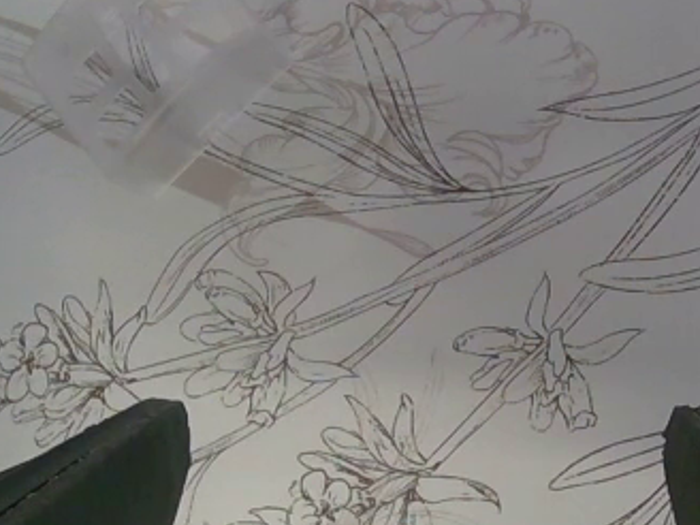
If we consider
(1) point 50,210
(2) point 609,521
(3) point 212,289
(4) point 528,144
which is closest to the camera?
(2) point 609,521

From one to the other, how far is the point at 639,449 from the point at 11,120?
0.21 metres

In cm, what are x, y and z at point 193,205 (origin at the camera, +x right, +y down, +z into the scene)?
(-4.4, -1.6, 24.6)

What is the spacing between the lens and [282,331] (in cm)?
23.2

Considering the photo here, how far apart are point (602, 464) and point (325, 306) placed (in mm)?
84

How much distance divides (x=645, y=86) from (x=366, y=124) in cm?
7.4

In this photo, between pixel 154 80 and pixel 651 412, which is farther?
pixel 154 80

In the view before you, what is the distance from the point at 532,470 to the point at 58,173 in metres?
0.16

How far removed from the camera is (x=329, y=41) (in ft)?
0.79

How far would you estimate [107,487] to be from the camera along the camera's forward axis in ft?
0.38

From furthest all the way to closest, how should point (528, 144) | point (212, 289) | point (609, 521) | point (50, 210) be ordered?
point (50, 210)
point (212, 289)
point (528, 144)
point (609, 521)

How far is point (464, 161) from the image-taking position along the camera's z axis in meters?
0.22

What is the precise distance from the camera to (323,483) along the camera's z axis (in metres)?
0.22

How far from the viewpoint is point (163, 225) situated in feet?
0.82

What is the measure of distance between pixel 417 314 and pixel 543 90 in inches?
2.64

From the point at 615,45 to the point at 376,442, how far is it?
120 millimetres

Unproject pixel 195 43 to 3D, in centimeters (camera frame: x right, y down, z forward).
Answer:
(-4.4, -6.3, 25.3)

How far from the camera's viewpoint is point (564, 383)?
205mm

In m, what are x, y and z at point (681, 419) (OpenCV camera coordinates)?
(0.057, 0.027, 0.137)

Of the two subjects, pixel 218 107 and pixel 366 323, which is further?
pixel 218 107

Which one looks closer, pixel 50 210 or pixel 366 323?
pixel 366 323

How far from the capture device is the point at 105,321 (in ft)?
0.82

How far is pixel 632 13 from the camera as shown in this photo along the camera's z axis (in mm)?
214
